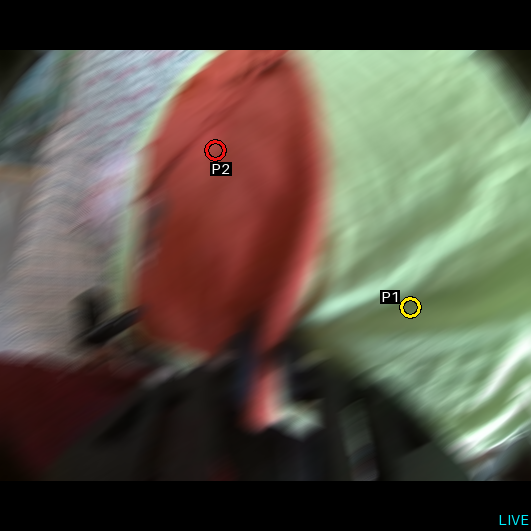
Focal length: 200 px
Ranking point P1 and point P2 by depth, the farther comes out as point P2.
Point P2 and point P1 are 0.253 m apart.
